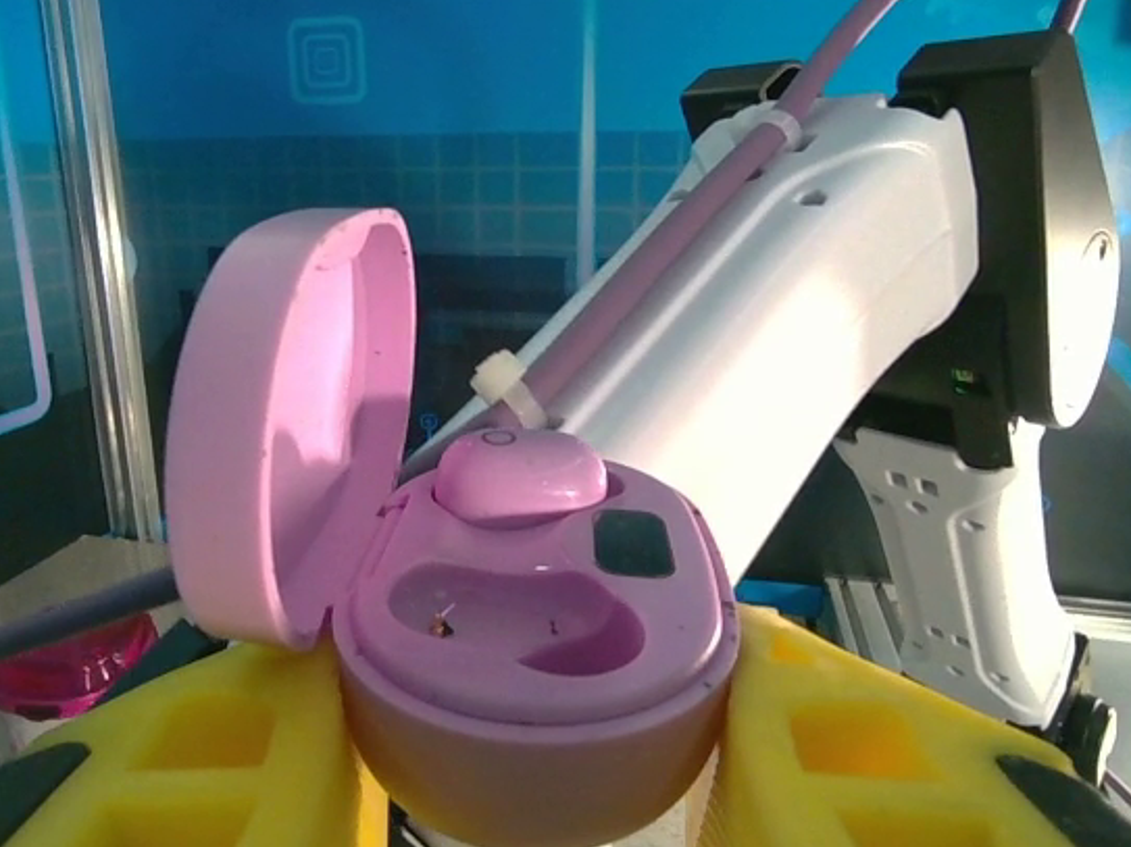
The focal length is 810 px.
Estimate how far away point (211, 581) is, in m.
0.064
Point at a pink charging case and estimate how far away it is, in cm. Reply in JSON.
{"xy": [521, 606], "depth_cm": 7.9}
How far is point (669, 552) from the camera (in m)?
0.083
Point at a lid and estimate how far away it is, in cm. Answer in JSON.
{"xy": [309, 383], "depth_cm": 9.0}
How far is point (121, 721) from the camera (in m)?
0.064
